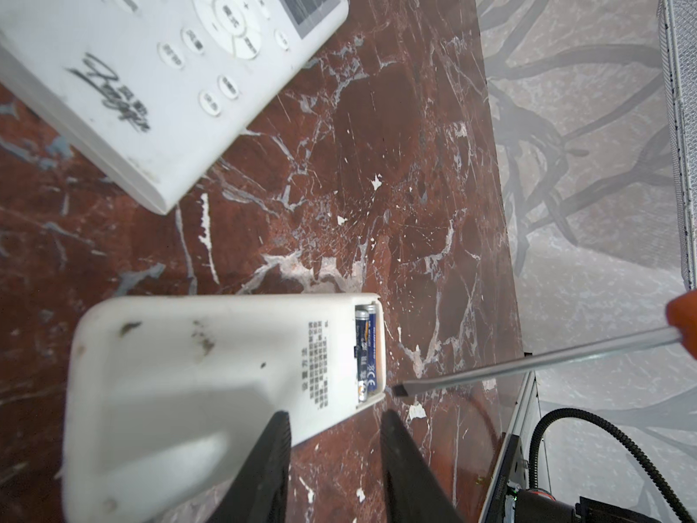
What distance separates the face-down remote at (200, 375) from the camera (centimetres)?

Estimated at 8.1 cm.

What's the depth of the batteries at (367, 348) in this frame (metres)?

I'd estimate 0.141 m.

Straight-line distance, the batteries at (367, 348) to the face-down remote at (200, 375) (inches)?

~3.1 in

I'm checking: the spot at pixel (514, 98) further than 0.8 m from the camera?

no

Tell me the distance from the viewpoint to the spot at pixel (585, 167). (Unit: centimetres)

Roughly 49.6 cm.

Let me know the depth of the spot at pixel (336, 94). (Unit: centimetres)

17.6 cm or so.

